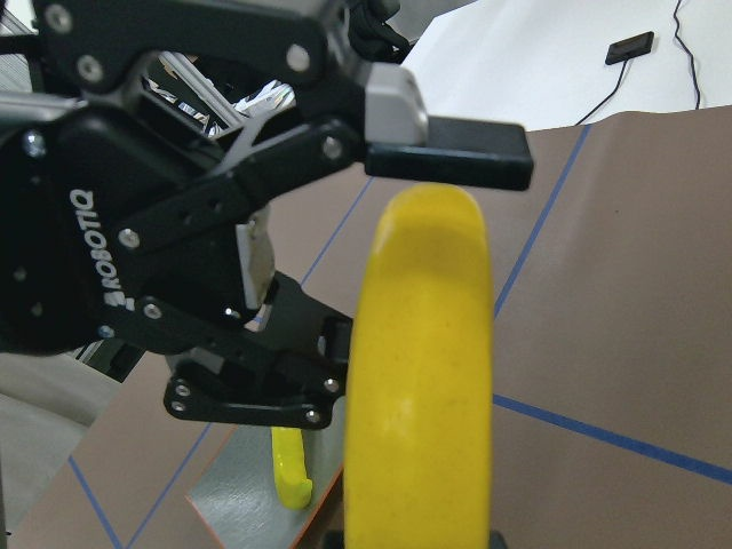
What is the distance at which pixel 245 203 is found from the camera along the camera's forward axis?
0.428ft

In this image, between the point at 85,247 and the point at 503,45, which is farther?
the point at 503,45

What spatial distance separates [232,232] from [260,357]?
0.151 feet

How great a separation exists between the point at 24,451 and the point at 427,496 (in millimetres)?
1662

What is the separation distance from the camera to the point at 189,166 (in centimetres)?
13.2

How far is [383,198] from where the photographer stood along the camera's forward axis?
0.918 meters

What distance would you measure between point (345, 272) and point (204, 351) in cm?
67.6

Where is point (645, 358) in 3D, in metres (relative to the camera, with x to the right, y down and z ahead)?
(0.249, 0.077, 0.470)

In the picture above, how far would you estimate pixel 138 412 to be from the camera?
100.7 centimetres

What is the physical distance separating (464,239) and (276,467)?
0.501 m

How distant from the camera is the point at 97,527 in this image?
85.6 centimetres

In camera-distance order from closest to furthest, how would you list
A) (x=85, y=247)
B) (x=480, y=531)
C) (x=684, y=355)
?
1. (x=480, y=531)
2. (x=85, y=247)
3. (x=684, y=355)

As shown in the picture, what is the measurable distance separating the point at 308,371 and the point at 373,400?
1.88 inches

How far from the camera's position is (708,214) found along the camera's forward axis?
0.517 metres

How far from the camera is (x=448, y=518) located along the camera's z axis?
0.394 ft

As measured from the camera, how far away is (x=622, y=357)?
48.4 cm

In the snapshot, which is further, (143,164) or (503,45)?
(503,45)

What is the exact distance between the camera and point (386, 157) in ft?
0.383

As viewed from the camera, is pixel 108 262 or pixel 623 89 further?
pixel 623 89

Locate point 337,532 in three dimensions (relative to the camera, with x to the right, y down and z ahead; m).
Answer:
(-0.008, 0.075, 0.153)

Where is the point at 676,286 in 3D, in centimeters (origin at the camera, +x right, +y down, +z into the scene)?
(29.0, 1.3, 49.3)

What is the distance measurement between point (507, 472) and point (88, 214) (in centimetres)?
44.9

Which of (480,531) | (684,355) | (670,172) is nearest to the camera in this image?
(480,531)
